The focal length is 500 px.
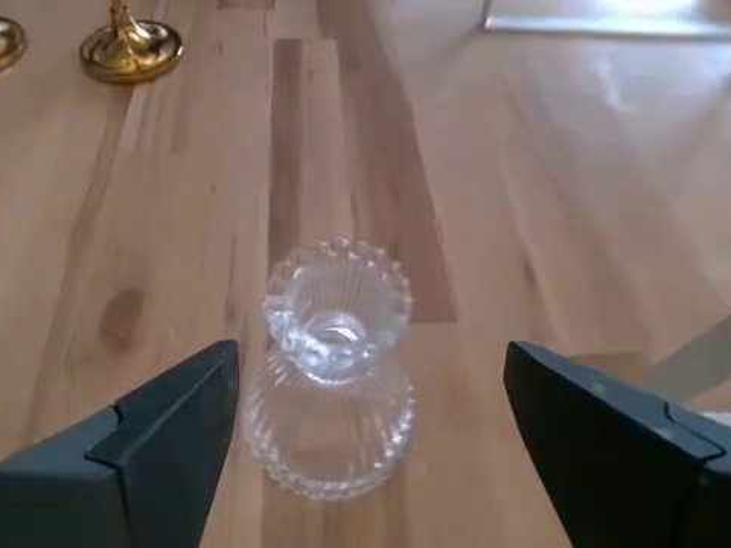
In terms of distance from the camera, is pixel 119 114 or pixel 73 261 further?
pixel 119 114

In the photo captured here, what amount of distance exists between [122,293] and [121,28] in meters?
0.19

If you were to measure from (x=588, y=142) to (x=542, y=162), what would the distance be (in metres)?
0.04

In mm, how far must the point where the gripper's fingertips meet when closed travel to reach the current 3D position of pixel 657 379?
109

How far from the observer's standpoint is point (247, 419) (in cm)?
20.0

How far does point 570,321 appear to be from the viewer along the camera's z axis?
0.787 feet

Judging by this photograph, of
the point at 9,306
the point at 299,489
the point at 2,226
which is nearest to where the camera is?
the point at 299,489

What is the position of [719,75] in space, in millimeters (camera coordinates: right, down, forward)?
(252, -142, 366)

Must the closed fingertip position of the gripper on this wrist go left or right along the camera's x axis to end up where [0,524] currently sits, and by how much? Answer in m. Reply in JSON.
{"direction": "left", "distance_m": 0.034}

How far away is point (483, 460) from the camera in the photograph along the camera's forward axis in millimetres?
201

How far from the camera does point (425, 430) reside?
0.20 metres

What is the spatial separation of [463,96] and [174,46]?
19.8cm

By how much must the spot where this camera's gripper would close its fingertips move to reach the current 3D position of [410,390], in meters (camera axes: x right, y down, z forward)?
(0.015, 0.031, 0.104)

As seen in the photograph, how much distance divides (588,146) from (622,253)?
0.08 m

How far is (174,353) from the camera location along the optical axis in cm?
21.2

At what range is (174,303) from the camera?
226mm

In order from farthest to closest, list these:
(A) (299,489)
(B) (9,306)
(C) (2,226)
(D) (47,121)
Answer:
(D) (47,121) > (C) (2,226) > (B) (9,306) > (A) (299,489)

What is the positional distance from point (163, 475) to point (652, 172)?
32.0 centimetres

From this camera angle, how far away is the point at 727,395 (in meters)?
0.23

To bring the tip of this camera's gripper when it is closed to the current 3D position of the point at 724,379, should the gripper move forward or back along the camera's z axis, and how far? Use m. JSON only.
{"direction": "forward", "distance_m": 0.034}

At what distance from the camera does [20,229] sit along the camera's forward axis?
24.1 centimetres

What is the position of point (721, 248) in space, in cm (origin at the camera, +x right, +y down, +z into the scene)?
(18.9, -1.3, 27.3)

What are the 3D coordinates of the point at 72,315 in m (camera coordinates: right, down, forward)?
(-0.134, 0.019, 0.217)

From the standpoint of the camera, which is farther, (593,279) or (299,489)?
(593,279)

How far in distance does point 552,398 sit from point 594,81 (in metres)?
0.33

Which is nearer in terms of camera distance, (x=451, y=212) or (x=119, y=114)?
(x=451, y=212)

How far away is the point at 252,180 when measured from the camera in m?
0.27
